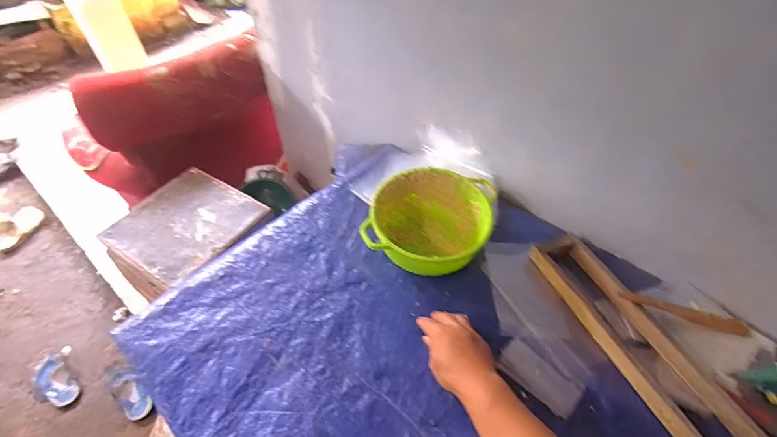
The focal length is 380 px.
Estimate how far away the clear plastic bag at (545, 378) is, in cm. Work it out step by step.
Edges: (501, 350), (577, 405)
Actual size ≈ 13.5 cm
Apparent size = √((577 - 501)² + (405 - 350)²) = 94 px
Distance = focal length · actual size / apparent size = 380 · 13.5 / 94 = 54.6 cm
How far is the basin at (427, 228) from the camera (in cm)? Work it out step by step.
Edges: (359, 226), (495, 226)
Actual size ≈ 24.6 cm
Apparent size = 495 - 359 = 136 px
Distance = focal length · actual size / apparent size = 380 · 24.6 / 136 = 68.7 cm
